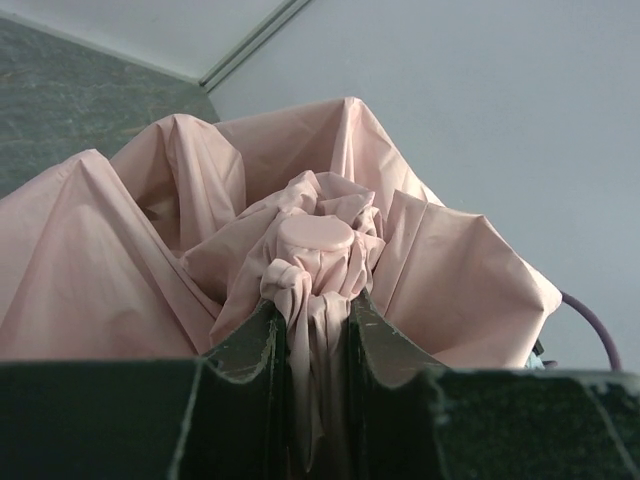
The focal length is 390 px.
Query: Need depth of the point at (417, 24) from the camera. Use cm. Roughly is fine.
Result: 73
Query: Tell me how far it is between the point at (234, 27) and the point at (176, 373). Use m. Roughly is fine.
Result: 0.92
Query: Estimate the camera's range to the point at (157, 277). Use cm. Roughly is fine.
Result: 19
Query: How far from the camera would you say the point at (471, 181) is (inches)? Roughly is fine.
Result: 29
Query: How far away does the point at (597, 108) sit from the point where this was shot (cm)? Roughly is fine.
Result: 63
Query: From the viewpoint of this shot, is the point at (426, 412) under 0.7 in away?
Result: no
